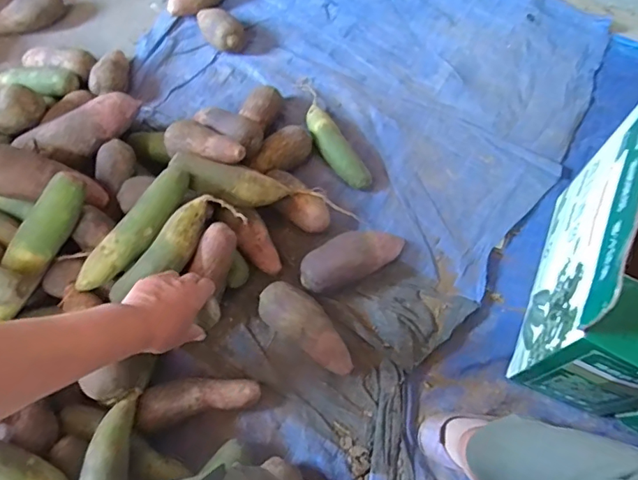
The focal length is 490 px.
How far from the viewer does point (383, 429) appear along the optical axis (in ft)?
2.332

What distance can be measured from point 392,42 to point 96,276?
720 millimetres

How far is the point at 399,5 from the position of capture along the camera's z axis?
1029 mm

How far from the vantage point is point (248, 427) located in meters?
0.738

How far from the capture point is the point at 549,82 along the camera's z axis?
92.5cm

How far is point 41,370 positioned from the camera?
0.362 m

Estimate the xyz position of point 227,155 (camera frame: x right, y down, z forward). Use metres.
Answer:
(-0.144, -0.132, 0.764)

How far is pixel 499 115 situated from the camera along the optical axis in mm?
908

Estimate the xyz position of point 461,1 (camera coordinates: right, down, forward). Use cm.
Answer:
(29.8, -49.9, 101.3)

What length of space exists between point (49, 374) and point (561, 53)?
999 mm

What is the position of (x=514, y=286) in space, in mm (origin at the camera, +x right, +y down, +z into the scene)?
(319, 75, 798)

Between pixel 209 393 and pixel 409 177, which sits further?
pixel 409 177

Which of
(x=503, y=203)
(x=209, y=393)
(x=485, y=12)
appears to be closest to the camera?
(x=209, y=393)

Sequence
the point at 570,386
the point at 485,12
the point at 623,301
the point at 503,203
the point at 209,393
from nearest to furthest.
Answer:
the point at 623,301 → the point at 570,386 → the point at 209,393 → the point at 503,203 → the point at 485,12

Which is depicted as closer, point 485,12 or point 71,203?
point 71,203

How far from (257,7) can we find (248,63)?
0.165 meters

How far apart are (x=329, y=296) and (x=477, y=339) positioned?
0.243 m

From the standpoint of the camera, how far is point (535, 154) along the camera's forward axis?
0.878 meters

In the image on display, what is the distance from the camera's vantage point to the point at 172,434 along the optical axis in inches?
28.30

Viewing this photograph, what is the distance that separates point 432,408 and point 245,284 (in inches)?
13.65

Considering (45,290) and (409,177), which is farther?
(409,177)

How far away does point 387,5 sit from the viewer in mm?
1032

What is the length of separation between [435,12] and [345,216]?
1.662 ft
